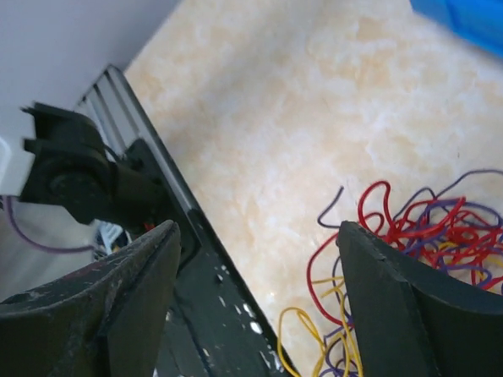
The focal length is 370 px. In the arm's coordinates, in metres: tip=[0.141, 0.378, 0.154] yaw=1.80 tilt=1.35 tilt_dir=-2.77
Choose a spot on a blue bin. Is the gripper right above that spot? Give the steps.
Blue bin: pixel (490, 7)
Spot straight below the gripper: (374, 280)
Error right in the image: about 0.113 m
Error up in the image: about 0.148 m
Image right, in the arm's axes = (cos(yaw), sin(yaw)) = (cos(1.80), sin(1.80)) = (-0.227, 0.974)
Image up, in the arm's axes = (-sin(yaw), cos(yaw)) = (-0.974, -0.227)
Move = error right * image right + error up * image up = 0.113 * (-0.227, 0.974) + 0.148 * (-0.974, -0.227) = (-0.170, 0.076) m
New position = tip + move = (0.141, 0.378) + (-0.170, 0.076) = (-0.029, 0.454) m
Length of the move = sqrt((-0.170)^2 + 0.076^2) = 0.186 m
Lined up (within 0.02 m)? 0.186 >= 0.02, so no
